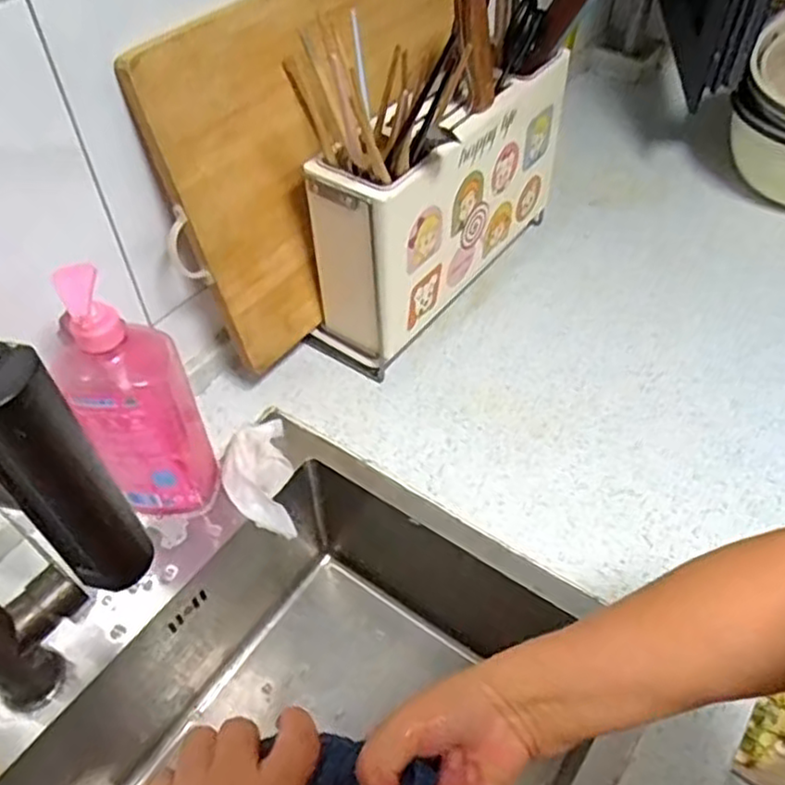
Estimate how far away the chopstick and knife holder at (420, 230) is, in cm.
79.0
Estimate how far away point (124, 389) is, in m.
0.560
